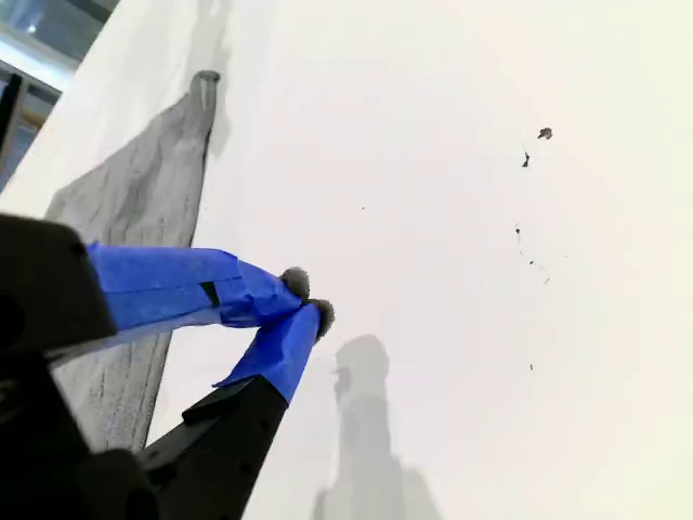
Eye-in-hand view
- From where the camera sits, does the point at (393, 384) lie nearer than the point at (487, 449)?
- No.
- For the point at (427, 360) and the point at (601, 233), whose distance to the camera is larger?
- The point at (427, 360).
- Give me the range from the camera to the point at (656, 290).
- About 0.101 m.
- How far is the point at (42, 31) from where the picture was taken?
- About 2.256 m.
